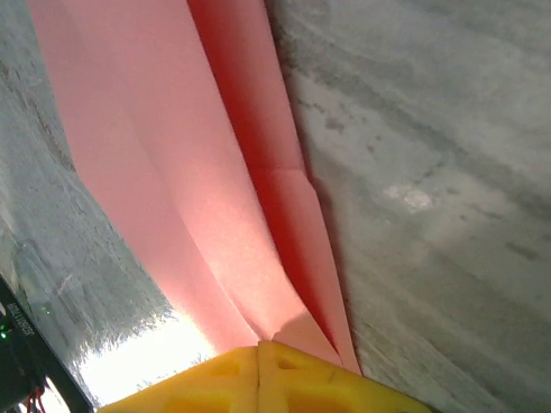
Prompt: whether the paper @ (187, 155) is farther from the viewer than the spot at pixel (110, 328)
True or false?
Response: false

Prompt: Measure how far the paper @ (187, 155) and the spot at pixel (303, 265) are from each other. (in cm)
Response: The spot at pixel (303, 265) lies at a distance from the paper @ (187, 155) of about 3.1 centimetres.

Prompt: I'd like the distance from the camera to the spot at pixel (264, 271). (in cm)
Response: Seen from the camera, the spot at pixel (264, 271) lies at a depth of 7.9 centimetres.

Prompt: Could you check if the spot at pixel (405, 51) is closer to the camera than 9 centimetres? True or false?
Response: true

